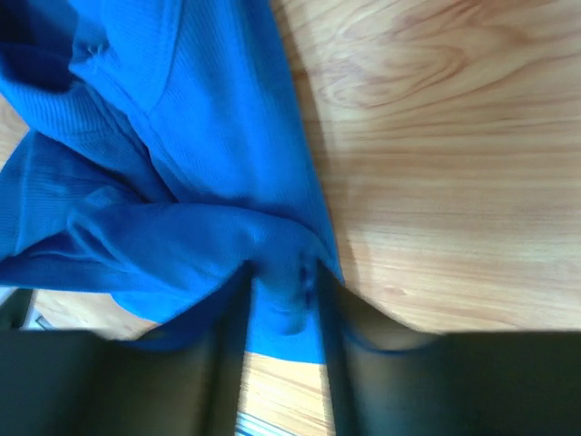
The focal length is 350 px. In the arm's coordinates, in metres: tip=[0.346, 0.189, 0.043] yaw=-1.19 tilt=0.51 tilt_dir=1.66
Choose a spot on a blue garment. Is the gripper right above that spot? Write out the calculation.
Blue garment: at (163, 182)
Going straight down, the gripper lands at: (283, 264)
Error right in the picture ≈ -0.065 m
Error up in the picture ≈ 0.018 m
Picture right, in the arm's axes = (cos(yaw), sin(yaw)) = (cos(-1.19), sin(-1.19)) = (0.372, -0.928)
Picture up, in the arm's axes = (-sin(yaw), cos(yaw)) = (0.928, 0.372)
Move = error right × picture right + error up × picture up = -0.065 × (0.372, -0.928) + 0.018 × (0.928, 0.372) = (-0.007, 0.067) m
New position = tip + move = (0.346, 0.189) + (-0.007, 0.067) = (0.339, 0.256) m
Distance to move = √((-0.007)² + 0.067²) = 0.067 m
Lined up (within 0.02 m)? 0.067 ≥ 0.02, so no
